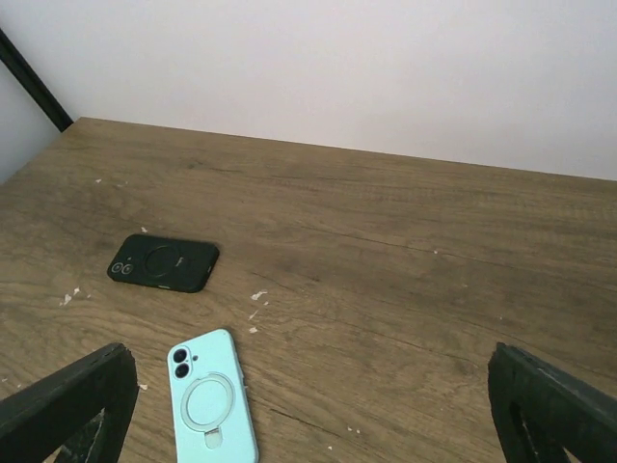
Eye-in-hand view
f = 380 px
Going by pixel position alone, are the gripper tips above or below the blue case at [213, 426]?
Above.
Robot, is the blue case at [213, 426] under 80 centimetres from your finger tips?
Yes.
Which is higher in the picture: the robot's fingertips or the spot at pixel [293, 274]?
The spot at pixel [293, 274].
